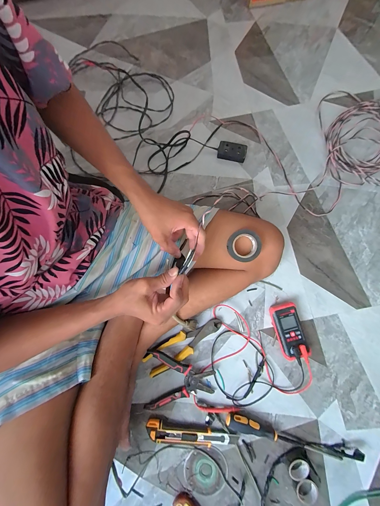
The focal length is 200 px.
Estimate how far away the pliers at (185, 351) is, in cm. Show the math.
Opposite edges: (150, 371), (220, 326)
Actual size parallel to the image plane ≈ 19.6 cm
Apparent size = √((220 - 150)² + (371 - 326)²) = 83 px
Depth = focal length × actual size / apparent size = 200 × 19.6 / 83 = 47.2 cm
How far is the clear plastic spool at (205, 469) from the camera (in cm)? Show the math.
Opposite edges: (208, 449), (208, 495)
Actual size parallel to the image plane ≈ 10.1 cm
Apparent size = 495 - 449 = 46 px
Depth = focal length × actual size / apparent size = 200 × 10.1 / 46 = 43.9 cm
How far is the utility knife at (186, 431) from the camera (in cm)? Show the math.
Opposite edges: (145, 427), (238, 439)
Actual size parallel to the image plane ≈ 20.2 cm
Apparent size = √((238 - 145)² + (439 - 427)²) = 94 px
Depth = focal length × actual size / apparent size = 200 × 20.2 / 94 = 43.0 cm
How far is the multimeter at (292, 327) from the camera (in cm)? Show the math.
Opposite edges: (276, 304), (295, 359)
Actual size parallel to the image plane ≈ 13.6 cm
Apparent size = √((295 - 276)² + (359 - 304)²) = 58 px
Depth = focal length × actual size / apparent size = 200 × 13.6 / 58 = 46.9 cm
